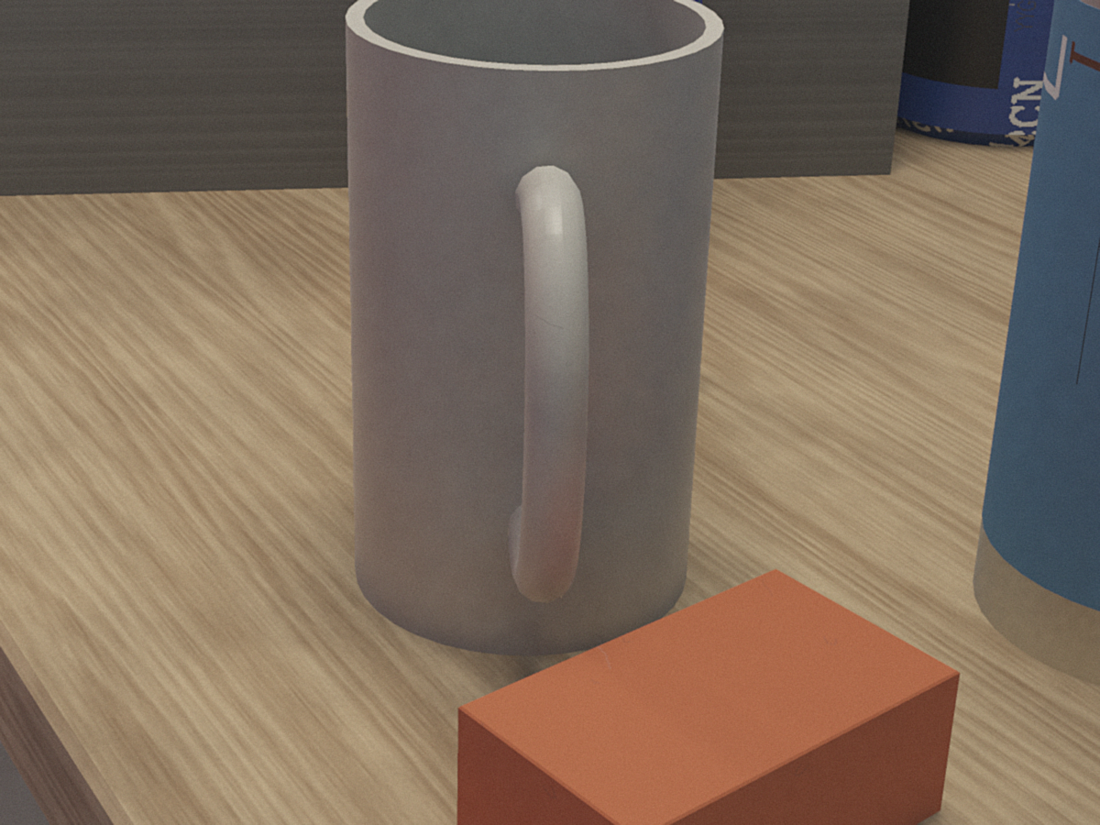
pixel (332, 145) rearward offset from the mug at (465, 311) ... 250 millimetres
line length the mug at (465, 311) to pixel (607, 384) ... 28 millimetres
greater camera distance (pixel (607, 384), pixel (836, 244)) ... pixel (836, 244)
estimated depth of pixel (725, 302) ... 511 millimetres
